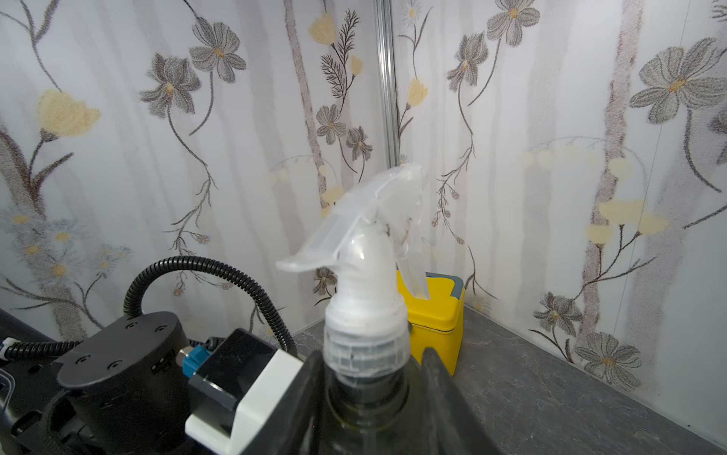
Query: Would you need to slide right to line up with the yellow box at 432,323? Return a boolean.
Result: True
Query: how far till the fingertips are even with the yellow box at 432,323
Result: 305 mm.
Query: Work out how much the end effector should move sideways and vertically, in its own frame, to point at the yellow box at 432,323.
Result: Right by 122 mm / down by 303 mm.
